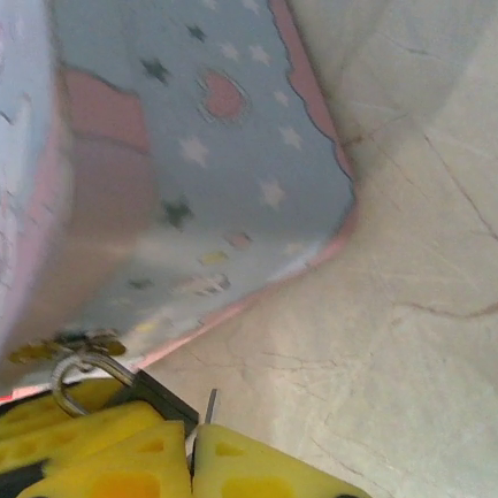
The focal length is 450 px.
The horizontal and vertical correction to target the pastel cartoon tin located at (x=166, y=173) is 0.5 cm left and 5.2 cm up.
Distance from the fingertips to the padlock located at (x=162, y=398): 5.9 cm.
